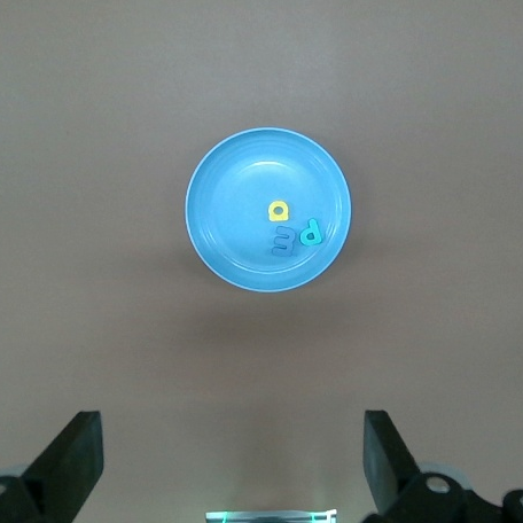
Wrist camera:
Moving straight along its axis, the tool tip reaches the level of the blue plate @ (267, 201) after 39 cm.
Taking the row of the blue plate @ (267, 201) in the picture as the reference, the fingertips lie below it.
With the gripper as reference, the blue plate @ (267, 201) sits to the right.
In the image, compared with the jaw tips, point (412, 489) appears lower.
